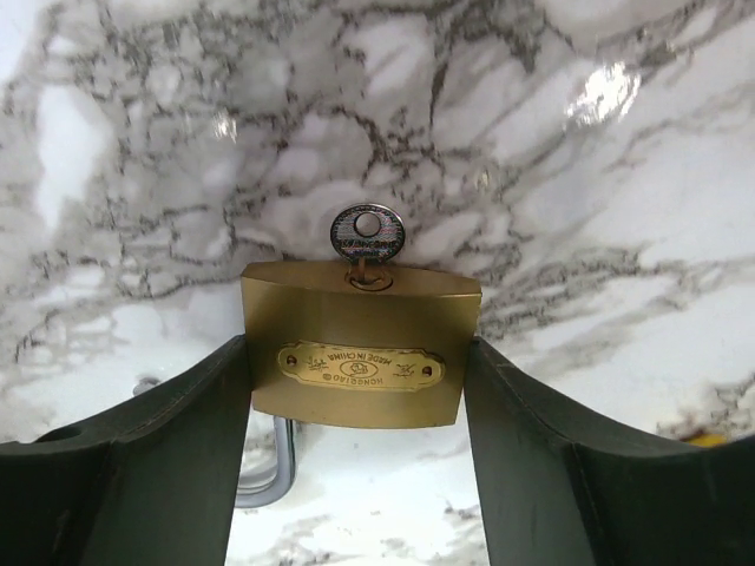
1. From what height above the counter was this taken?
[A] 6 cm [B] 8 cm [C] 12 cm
[C] 12 cm
